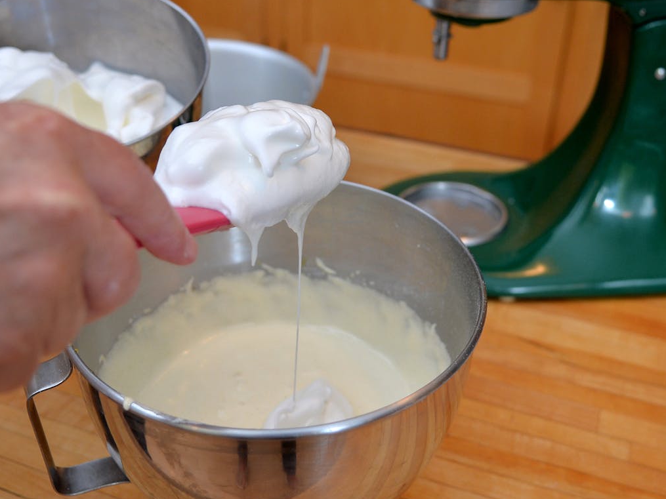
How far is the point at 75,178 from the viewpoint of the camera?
0.36 meters

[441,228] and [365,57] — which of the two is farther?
[365,57]

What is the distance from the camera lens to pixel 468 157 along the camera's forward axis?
1110mm

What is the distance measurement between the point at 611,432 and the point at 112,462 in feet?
1.54

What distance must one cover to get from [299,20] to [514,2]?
0.92 meters

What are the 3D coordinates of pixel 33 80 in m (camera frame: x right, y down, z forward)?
(-0.32, -0.18, 0.78)

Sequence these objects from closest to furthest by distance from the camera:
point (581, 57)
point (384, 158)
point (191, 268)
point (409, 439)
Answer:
1. point (409, 439)
2. point (191, 268)
3. point (384, 158)
4. point (581, 57)

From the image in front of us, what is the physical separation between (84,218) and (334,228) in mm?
410

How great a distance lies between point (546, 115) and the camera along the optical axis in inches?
62.9

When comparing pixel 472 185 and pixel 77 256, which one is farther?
pixel 472 185

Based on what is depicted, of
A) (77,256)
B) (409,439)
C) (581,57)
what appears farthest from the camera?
(581,57)

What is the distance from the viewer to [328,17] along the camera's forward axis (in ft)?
5.37

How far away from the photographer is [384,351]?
0.79 metres

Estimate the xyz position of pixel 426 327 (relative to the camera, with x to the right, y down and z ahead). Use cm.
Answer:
(9, 8, 73)

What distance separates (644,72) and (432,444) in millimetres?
551

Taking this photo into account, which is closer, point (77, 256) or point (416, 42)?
point (77, 256)

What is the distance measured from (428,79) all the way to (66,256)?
1.39 metres

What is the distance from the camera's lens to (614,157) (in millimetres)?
908

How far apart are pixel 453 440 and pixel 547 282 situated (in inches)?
10.1

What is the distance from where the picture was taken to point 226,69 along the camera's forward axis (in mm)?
1051

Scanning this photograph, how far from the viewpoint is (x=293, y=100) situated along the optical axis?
0.99 metres

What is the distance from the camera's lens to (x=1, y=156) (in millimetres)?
333

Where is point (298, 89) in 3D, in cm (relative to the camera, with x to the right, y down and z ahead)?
(-5, -22, 99)
